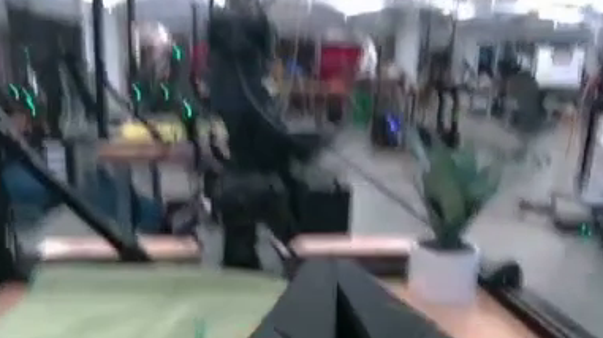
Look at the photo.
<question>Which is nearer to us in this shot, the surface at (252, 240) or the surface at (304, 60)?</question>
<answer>surface at (252, 240)</answer>
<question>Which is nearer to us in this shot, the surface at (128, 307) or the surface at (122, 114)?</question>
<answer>surface at (128, 307)</answer>
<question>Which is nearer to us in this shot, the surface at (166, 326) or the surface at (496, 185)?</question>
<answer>surface at (166, 326)</answer>
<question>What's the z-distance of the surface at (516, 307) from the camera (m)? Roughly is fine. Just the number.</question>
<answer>0.72</answer>
